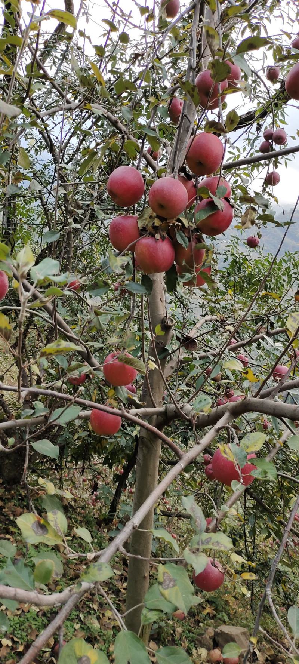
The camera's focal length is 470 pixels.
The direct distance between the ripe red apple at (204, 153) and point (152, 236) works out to 180mm.
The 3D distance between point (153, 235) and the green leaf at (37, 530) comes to 521mm.
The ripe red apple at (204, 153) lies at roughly 857mm from the camera.
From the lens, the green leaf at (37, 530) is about 624mm away.
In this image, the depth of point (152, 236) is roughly 853mm.
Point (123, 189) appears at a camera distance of 894mm.
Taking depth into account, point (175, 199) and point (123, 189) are 141mm apart.
